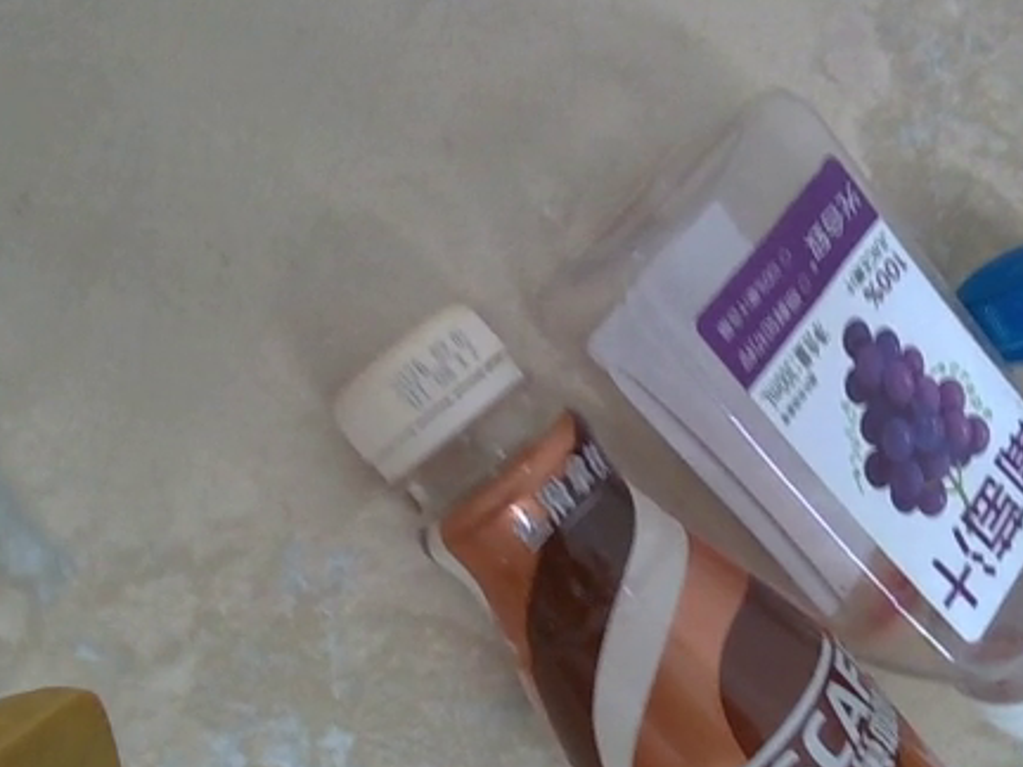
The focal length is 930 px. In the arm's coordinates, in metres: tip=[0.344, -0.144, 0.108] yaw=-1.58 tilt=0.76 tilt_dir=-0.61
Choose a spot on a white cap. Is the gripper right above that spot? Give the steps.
White cap: at (432, 391)
Going straight down, the gripper lands at: (335, 630)
Gap right in the picture: about 0.007 m
Gap up in the picture: about 0.042 m
Picture right, in the arm's axes = (cos(yaw), sin(yaw)) = (cos(-1.58), sin(-1.58)) = (-0.009, -1.000)
Picture up, in the arm's axes = (-sin(yaw), cos(yaw)) = (1.000, -0.009)
Move = gap right * picture right + gap up * picture up = 0.007 * (-0.009, -1.000) + 0.042 * (1.000, -0.009) = (0.042, -0.007) m
Target = tip + move = (0.344, -0.144) + (0.042, -0.007) = (0.386, -0.151) m
Length of the move = sqrt(0.042^2 + (-0.007)^2) = 0.043 m
Lined up (within 0.02 m)? 0.043 >= 0.02, so no
